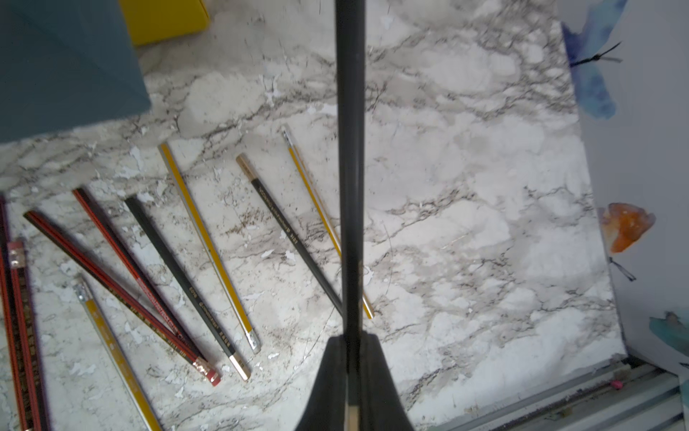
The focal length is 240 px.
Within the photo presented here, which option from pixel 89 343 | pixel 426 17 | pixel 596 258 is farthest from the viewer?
pixel 596 258

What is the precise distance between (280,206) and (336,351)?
16.2 cm

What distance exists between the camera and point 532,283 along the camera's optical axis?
26.4cm

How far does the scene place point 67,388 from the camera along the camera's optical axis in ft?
0.637

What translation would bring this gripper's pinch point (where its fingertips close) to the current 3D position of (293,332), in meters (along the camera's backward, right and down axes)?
(-0.128, -0.050, 0.051)

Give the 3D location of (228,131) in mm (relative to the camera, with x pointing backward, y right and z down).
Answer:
(-221, -108, -70)

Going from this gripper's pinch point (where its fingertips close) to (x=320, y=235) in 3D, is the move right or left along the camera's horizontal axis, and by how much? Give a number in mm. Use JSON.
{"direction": "left", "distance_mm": 25}

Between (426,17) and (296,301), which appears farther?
(426,17)

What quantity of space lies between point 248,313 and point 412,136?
0.738ft

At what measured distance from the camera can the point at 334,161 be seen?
23.5 cm

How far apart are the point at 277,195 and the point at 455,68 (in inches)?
8.89

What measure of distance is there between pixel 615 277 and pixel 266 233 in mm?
463

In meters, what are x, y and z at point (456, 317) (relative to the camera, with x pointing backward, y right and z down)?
(-0.249, 0.114, 0.099)

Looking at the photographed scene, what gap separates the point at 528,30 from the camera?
275 mm

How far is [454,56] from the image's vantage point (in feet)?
0.850

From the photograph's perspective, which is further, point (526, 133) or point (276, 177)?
point (526, 133)

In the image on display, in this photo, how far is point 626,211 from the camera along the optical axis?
0.309 m

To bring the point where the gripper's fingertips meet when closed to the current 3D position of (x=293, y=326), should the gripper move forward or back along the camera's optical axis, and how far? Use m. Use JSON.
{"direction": "forward", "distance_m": 0.128}

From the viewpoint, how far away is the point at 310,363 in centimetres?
22.5

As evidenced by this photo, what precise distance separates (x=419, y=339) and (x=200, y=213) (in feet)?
0.778

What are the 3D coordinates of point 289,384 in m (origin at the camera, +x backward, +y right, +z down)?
(-0.221, -0.052, 0.145)

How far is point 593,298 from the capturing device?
0.903 feet

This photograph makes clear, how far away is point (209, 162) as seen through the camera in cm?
21.7

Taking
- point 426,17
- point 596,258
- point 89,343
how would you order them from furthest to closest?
point 596,258 > point 426,17 > point 89,343

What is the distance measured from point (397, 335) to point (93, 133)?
1.046 ft

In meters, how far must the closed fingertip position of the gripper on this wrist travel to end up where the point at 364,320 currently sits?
0.147
